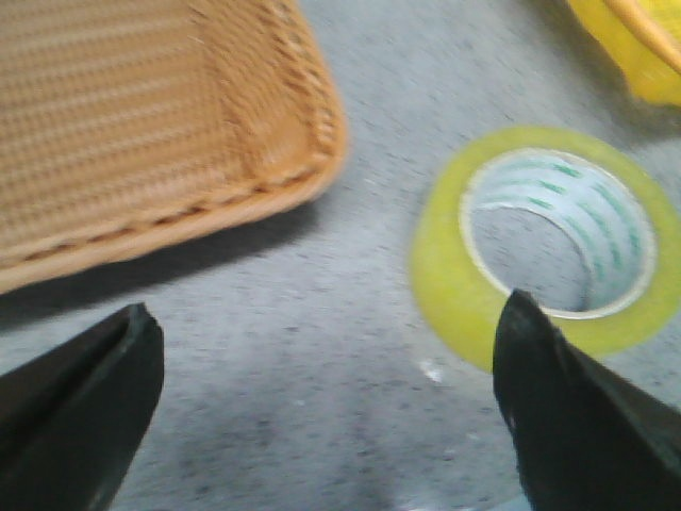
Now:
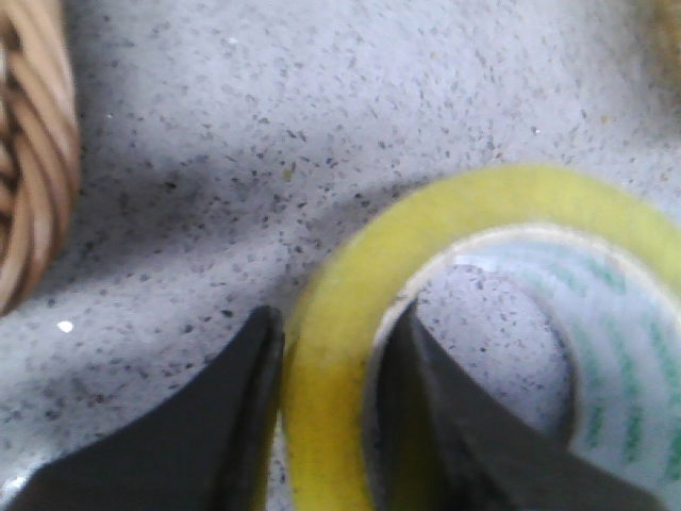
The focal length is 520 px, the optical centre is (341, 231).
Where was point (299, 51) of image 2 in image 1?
[405, 121]
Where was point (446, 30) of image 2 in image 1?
[484, 105]
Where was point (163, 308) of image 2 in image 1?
[352, 243]
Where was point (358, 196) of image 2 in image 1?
hidden
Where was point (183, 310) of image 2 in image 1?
[363, 244]
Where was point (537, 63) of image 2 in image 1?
[541, 116]
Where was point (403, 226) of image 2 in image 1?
[476, 164]
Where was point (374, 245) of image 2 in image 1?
[463, 173]
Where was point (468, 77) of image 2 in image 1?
[501, 125]
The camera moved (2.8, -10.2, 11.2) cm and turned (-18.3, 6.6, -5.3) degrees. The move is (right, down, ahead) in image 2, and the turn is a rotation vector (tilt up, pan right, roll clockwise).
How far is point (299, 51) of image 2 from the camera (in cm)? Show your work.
Same point in image 1: (405, 121)
Lens distortion: small
Without the rotation = (405, 121) rotated by (18.3, -6.6, 5.3) degrees = (368, -65)
Disparity in y = -65 - 51 = -116 px
Pixels from centre = -65 - 231 = -296 px
Depth = (focal length * move down - pixels from centre * move ahead) / disparity = (520 * (-10.2) - (-296) * 11.2) / (-116) = (-5304 - (-3315.2)) / (-116) = -1988.8 / (-116) = 17.1 cm
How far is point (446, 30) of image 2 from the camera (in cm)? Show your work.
Same point in image 1: (484, 105)
Lens distortion: small
Without the rotation = (484, 105) rotated by (18.3, -6.6, 5.3) degrees = (456, -72)
Disparity in y = -72 - 30 = -102 px
Pixels from centre = -72 - 231 = -303 px
Depth = (focal length * move down - pixels from centre * move ahead) / disparity = (520 * (-10.2) - (-303) * 11.2) / (-102) = (-5304 - (-3393.6)) / (-102) = -1910.4 / (-102) = 18.7 cm
